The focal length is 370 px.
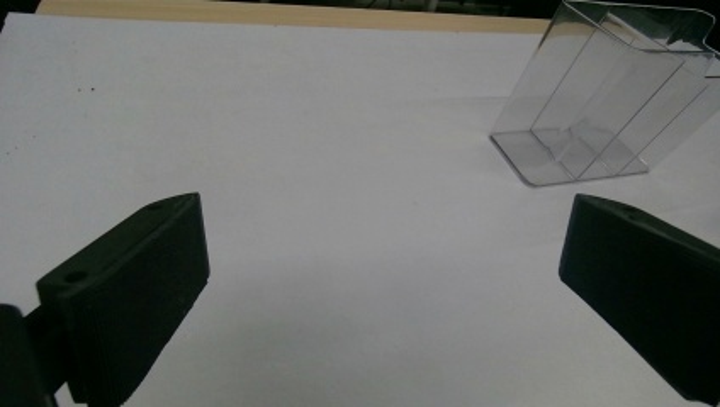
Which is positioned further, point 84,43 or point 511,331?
point 84,43

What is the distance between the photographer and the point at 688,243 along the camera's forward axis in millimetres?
68

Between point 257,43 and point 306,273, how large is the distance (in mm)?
236

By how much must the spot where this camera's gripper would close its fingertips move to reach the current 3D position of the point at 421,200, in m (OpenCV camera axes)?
(0.029, -0.009, 0.118)

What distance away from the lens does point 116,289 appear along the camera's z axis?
0.060 metres

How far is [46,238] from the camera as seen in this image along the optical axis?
0.567ft

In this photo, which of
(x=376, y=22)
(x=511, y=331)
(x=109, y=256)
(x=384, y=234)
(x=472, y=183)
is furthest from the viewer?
(x=376, y=22)

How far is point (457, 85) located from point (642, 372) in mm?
251

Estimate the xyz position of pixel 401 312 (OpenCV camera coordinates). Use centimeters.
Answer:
(2.0, 5.3, 17.9)

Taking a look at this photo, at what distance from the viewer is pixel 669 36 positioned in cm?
25.8

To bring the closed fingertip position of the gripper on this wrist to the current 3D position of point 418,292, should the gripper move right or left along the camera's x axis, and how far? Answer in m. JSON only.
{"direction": "right", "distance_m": 0.020}

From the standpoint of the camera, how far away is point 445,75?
0.343 m

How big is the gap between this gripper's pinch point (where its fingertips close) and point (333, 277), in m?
0.082

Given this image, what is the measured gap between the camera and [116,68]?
0.268 metres

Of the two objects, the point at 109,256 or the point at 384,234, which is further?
the point at 384,234

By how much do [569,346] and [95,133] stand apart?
0.960 ft

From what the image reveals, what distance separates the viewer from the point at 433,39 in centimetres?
39.0

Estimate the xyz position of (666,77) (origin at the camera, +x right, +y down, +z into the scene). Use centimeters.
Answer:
(16.8, -7.0, 20.1)

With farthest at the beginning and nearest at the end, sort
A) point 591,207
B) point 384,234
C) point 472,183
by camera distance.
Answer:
point 472,183
point 384,234
point 591,207

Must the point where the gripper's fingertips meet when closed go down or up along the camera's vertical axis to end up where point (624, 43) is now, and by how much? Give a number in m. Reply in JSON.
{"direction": "up", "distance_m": 0.088}

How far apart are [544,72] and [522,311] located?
0.148m

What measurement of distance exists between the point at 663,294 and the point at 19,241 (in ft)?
0.781

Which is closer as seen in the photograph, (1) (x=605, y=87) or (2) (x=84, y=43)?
(1) (x=605, y=87)

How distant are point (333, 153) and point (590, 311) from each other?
0.177 m

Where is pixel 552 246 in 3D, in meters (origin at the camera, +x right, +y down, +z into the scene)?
(0.118, 0.026, 0.225)

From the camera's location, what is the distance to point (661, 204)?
0.274 meters

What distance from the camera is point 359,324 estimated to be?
17.2 centimetres
